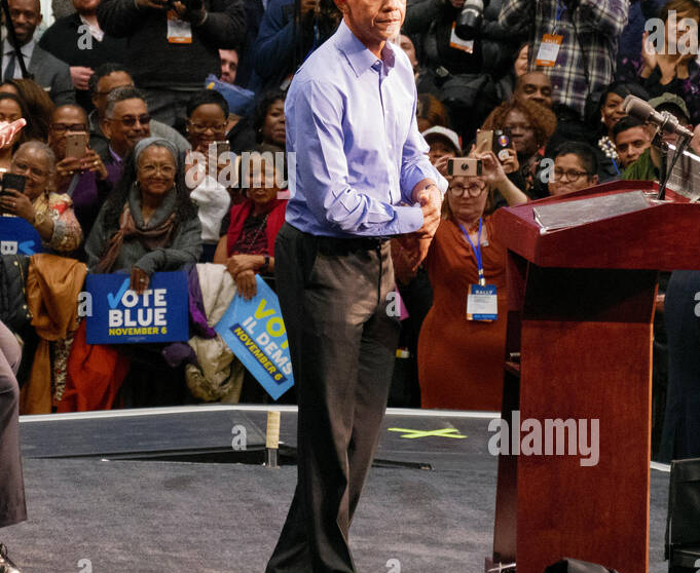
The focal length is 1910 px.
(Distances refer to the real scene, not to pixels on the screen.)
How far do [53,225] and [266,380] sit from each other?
112 cm

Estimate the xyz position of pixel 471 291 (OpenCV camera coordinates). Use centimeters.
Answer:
(49, 2, 785)

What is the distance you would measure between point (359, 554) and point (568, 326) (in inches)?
49.9

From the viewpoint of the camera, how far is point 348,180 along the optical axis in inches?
185

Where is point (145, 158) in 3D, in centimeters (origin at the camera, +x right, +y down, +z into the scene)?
(-89, -55, 825)

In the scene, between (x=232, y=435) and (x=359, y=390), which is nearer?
(x=359, y=390)

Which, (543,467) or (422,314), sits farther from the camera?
(422,314)

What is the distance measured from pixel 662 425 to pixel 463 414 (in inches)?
44.7

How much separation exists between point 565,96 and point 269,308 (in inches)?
80.9

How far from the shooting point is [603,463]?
4.72m

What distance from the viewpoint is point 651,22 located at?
947 centimetres

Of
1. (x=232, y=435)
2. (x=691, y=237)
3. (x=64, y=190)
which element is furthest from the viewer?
(x=64, y=190)

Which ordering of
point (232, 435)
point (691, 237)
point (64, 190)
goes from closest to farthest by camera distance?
point (691, 237), point (232, 435), point (64, 190)

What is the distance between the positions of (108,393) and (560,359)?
3835mm

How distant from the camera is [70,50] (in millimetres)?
9641

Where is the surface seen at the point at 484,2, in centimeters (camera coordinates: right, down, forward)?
(65, -138, 930)

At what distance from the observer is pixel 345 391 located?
4.75 m

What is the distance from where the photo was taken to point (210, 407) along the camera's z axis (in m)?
7.85

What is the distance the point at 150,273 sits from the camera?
320 inches

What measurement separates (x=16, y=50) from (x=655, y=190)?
5017mm

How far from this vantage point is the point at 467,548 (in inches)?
228

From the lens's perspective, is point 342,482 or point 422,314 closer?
point 342,482

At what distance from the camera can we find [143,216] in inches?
327
